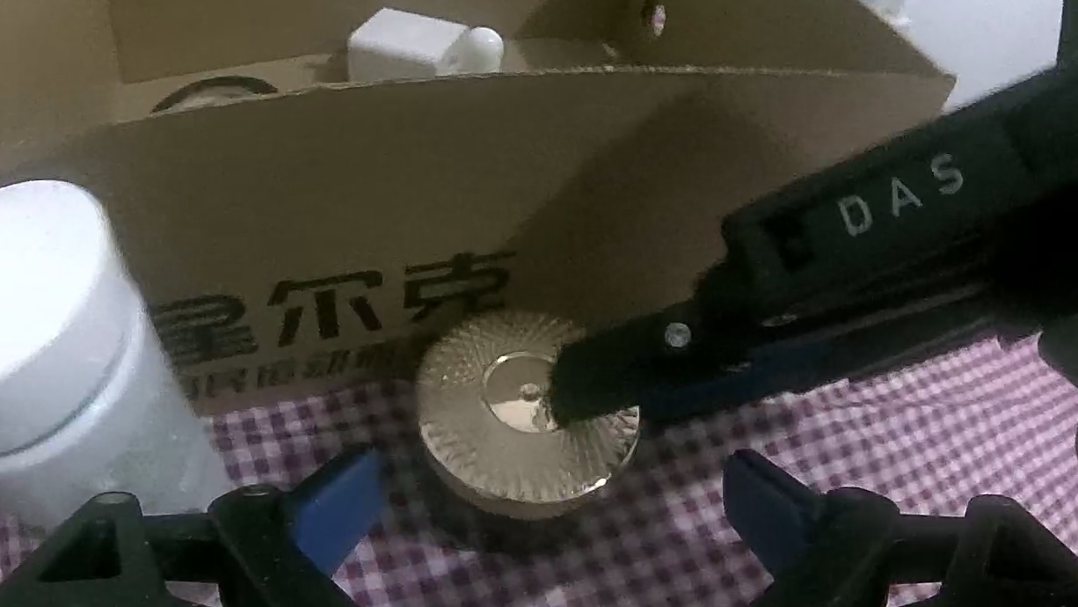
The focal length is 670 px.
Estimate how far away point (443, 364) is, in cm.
16.1
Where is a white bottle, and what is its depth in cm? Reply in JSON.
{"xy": [17, 340], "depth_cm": 7.6}
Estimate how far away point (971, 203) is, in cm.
7.7
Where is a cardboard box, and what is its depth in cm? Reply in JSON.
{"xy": [300, 237], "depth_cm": 14.2}
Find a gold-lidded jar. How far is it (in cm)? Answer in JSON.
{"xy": [515, 475], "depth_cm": 14.0}
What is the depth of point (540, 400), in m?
0.154
